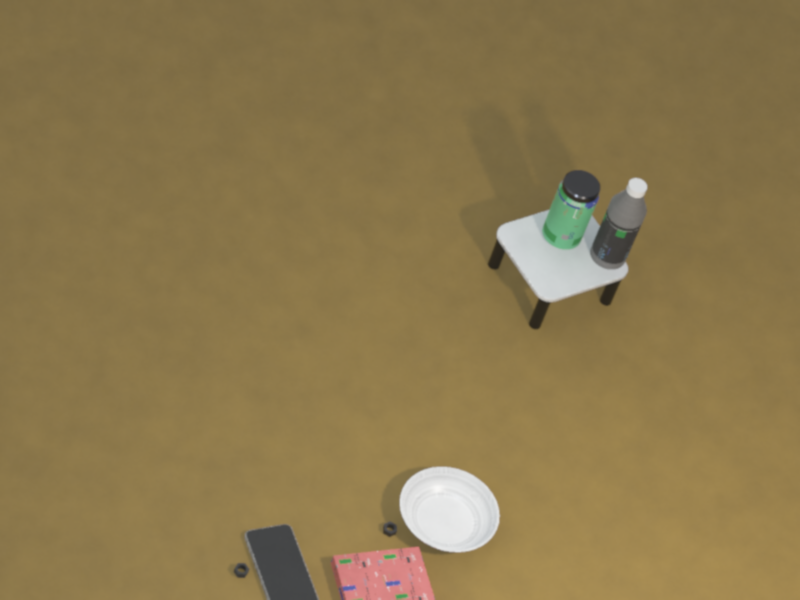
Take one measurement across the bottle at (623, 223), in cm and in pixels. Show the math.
True span ≈ 5.8 cm
Edge pixels: (604, 216), (638, 230)
Apparent span = √((638 - 604)² + (230 - 216)²) = 37 px
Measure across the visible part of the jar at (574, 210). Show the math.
True span ≈ 6.3 cm
Edge pixels: (553, 202), (590, 217)
Apparent span = √((590 - 553)² + (217 - 202)²) = 40 px
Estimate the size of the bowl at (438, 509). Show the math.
True span ≈ 14.8 cm
Edge pixels: (401, 509), (498, 509)
Apparent span = 498 - 401 = 97 px
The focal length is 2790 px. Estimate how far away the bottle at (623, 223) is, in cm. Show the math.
Distance from the camera = focal length · true span / apparent span = 2790 · 5.8 / 37 = 437.4 cm
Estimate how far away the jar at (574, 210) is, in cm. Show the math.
Distance from the camera = focal length · true span / apparent span = 2790 · 6.3 / 40 = 439.4 cm
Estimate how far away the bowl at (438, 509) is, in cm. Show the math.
Distance from the camera = focal length · true span / apparent span = 2790 · 14.8 / 97 = 425.7 cm
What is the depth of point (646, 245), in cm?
466.6
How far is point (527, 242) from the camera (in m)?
4.50
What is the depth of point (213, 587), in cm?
405.9
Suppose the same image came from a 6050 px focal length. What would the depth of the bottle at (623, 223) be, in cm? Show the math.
Distance from the camera = focal length · true span / apparent span = 6050 · 5.8 / 37 = 948.4 cm
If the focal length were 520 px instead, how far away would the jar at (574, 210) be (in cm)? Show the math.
Distance from the camera = focal length · true span / apparent span = 520 · 6.3 / 40 = 81.9 cm
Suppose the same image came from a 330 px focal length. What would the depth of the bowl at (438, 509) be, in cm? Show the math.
Distance from the camera = focal length · true span / apparent span = 330 · 14.8 / 97 = 50.4 cm
